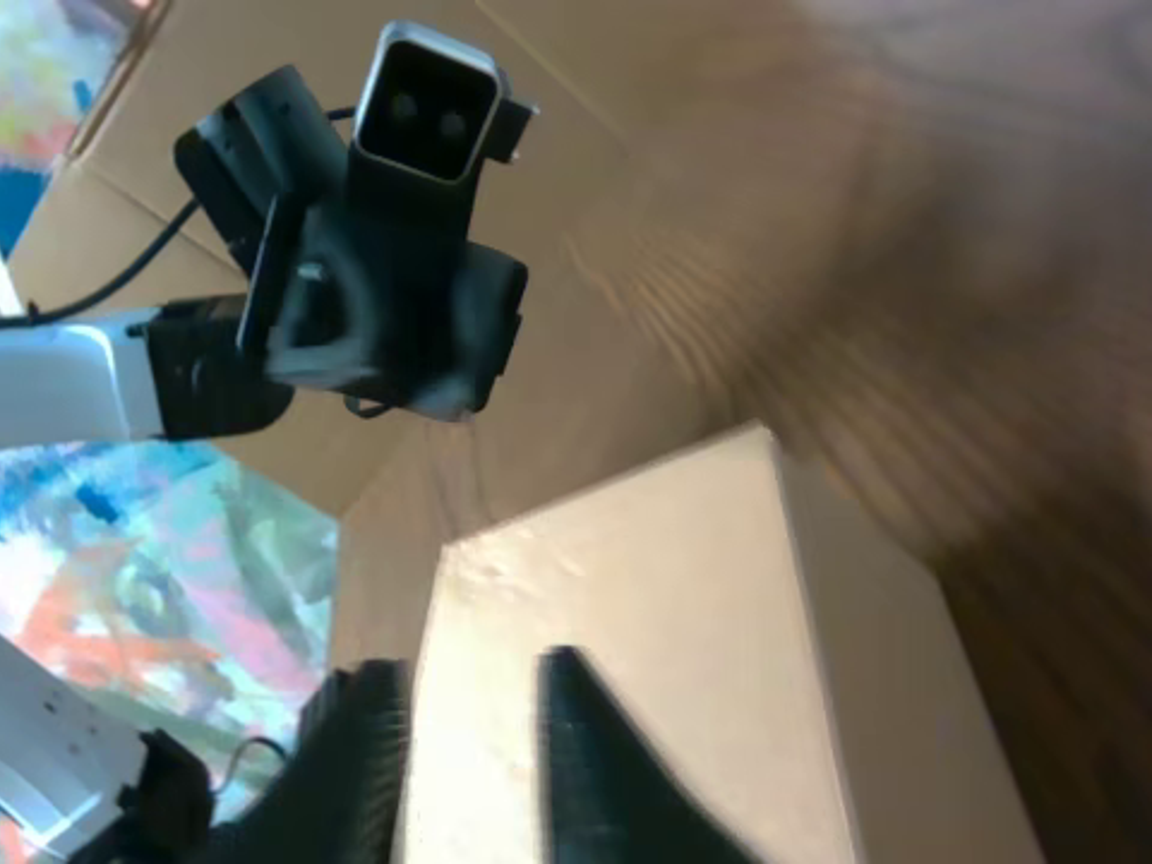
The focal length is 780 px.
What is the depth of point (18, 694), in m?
0.43
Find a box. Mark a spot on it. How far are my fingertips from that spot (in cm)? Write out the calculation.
Where the fingertips would meet: pixel (466, 714), depth ≈ 9.5 cm
Box: pixel (754, 615), depth ≈ 20.5 cm
Ahead = object depth − fingertip depth = 20.5 − 9.5 = 11.0 cm
Right of the fingertips ≈ 7.6 cm
Down from the fingertips ≈ 1.5 cm
Total distance = √(ahead² + right² + down²) = √(11.0² + 7.6² + 1.5²) = 13.5 cm
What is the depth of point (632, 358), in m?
0.59
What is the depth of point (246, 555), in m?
1.06
